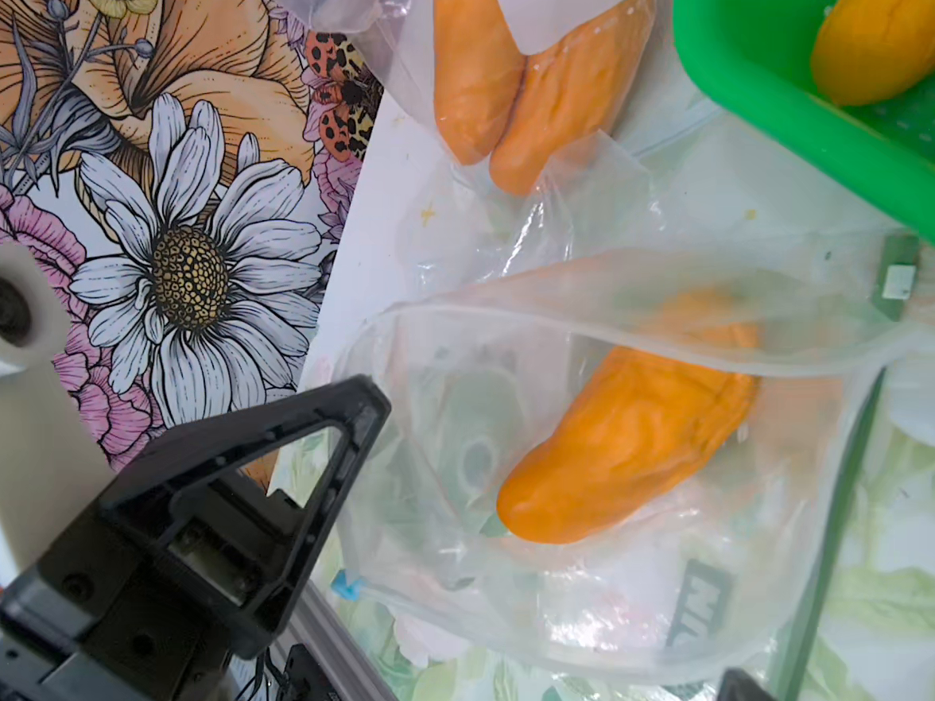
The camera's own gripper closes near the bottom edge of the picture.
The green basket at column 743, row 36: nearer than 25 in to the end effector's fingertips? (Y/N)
Y

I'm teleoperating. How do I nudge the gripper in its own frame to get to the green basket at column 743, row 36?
right: 4.5 in; up: 4.4 in; forward: 8.1 in

